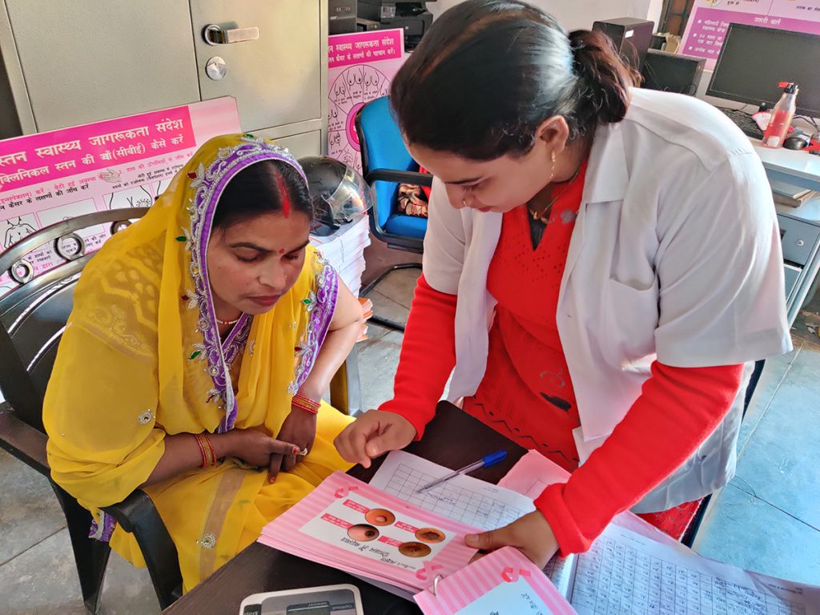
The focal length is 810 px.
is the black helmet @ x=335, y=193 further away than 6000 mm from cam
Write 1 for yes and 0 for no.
0
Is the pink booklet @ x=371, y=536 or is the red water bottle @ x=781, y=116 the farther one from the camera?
red water bottle
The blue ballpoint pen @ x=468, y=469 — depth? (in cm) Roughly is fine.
106
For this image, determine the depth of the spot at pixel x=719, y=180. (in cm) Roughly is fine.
90
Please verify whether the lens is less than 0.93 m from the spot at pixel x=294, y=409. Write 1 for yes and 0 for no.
0
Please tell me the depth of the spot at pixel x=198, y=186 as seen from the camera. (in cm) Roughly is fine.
113
